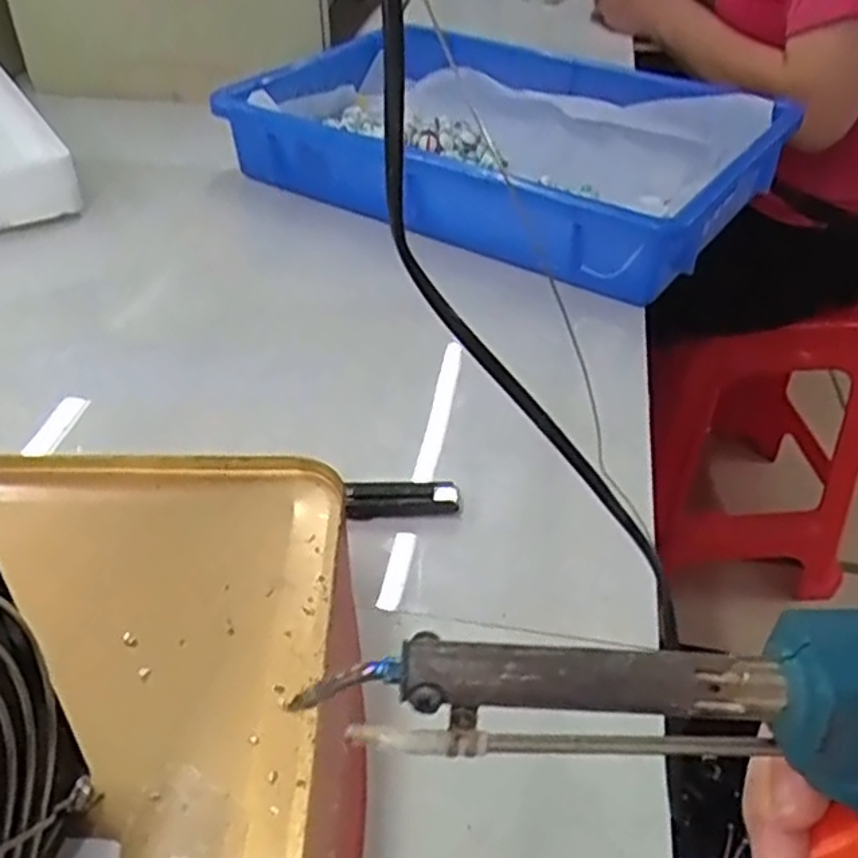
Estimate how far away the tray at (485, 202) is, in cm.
62.5
